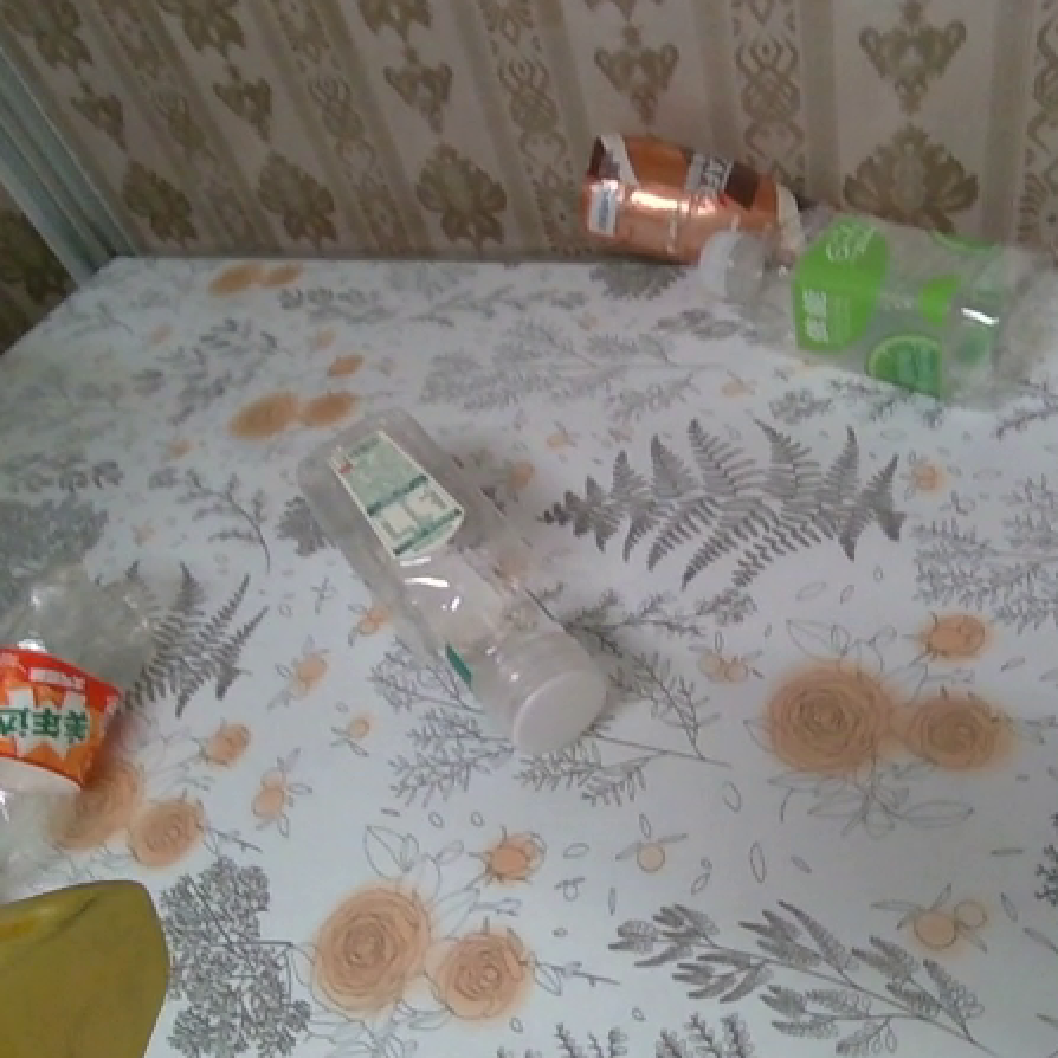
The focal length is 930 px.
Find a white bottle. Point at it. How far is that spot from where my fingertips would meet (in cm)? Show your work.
Where the fingertips would meet: pixel (619, 919), depth ≈ 9.3 cm
White bottle: pixel (936, 313), depth ≈ 37.2 cm
Forward = object depth - fingertip depth = 37.2 - 9.3 = 27.9 cm
Right of the fingertips ≈ 13.1 cm
Down from the fingertips ≈ -13.8 cm
Distance = √(forward² + right² + down²) = √(27.9² + 13.1² + (-13.8)²) = 33.8 cm
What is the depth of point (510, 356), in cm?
50.9
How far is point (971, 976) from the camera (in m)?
0.26
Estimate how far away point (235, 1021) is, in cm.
29.8
